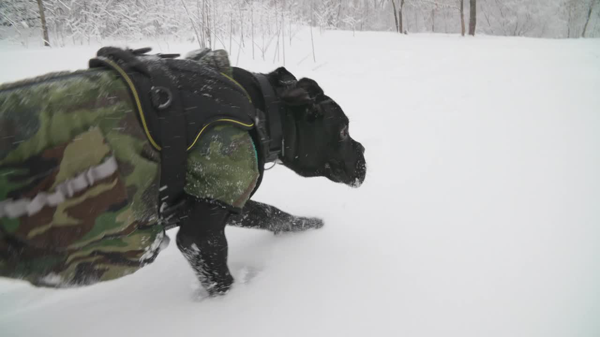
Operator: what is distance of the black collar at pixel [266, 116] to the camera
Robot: I'd estimate 30.7 inches.
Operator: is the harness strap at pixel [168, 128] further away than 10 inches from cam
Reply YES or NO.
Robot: YES
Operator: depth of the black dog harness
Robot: Its depth is about 25.2 inches.
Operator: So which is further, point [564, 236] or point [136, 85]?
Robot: Point [564, 236], I'd say.
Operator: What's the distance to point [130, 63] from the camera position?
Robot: Close to 25.5 inches.
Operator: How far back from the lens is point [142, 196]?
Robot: About 25.3 inches.
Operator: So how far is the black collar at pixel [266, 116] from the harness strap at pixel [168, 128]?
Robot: It comes to 8.5 inches.
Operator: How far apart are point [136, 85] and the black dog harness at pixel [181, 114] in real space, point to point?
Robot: That's roughly 3.4 inches.
